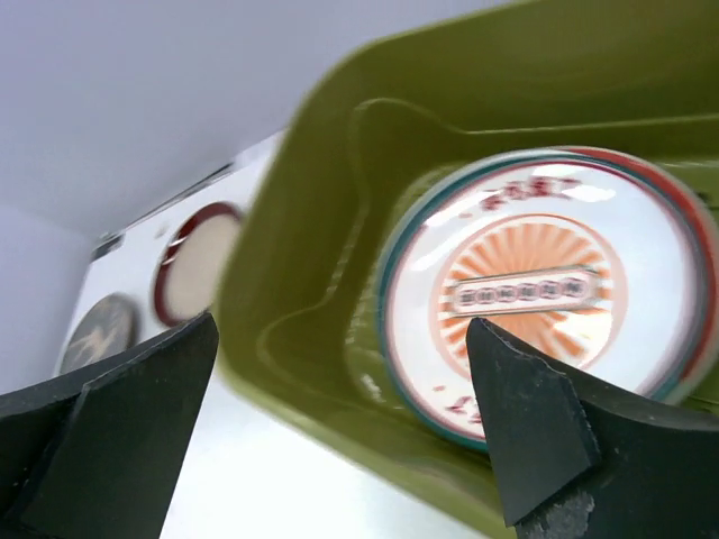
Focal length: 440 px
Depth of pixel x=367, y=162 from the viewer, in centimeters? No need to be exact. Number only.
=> 40
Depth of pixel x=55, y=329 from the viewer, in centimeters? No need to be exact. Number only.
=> 89
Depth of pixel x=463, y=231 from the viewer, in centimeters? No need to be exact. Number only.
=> 33
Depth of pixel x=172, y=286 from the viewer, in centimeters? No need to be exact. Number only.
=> 68
